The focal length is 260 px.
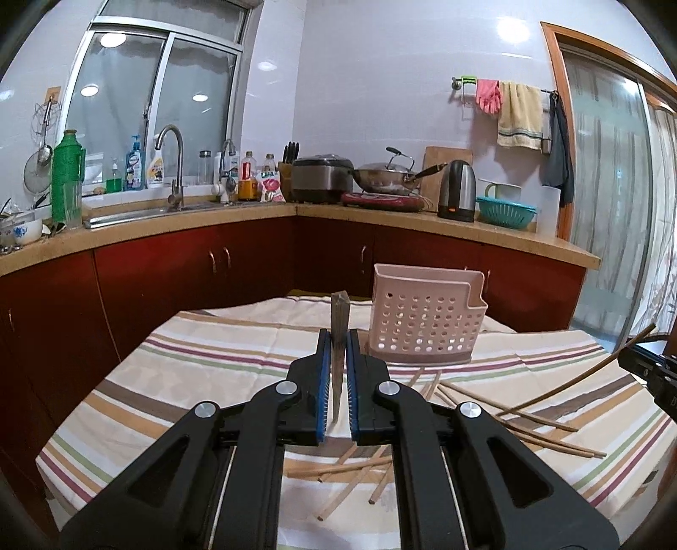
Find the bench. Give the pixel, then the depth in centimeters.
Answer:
(169,372), 30.8 centimeters

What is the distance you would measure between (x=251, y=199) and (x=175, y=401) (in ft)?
3.744

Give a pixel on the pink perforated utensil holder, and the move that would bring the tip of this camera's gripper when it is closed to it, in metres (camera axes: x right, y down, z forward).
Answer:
(423,317), offset (0.122, 0.030, 0.225)

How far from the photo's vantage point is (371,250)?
89.6cm

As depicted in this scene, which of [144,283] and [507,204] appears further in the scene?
[507,204]

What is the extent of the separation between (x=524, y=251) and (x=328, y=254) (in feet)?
2.295

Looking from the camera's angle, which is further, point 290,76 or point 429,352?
point 290,76

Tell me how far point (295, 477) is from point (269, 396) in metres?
0.211

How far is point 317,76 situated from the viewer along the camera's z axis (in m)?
1.417

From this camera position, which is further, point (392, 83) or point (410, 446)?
point (392, 83)

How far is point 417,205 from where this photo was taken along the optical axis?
1.045 m

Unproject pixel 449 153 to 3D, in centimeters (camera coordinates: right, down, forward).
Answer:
(55.7, -59.7, 111.6)

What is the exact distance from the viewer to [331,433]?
10.00 inches

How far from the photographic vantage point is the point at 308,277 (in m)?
1.094

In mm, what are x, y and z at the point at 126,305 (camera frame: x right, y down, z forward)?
(-557, 85, 512)

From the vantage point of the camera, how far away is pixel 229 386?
0.309 meters

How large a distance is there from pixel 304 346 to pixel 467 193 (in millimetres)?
771

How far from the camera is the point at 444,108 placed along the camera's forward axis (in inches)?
42.51

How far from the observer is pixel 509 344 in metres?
0.419

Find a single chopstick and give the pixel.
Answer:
[338, 334]
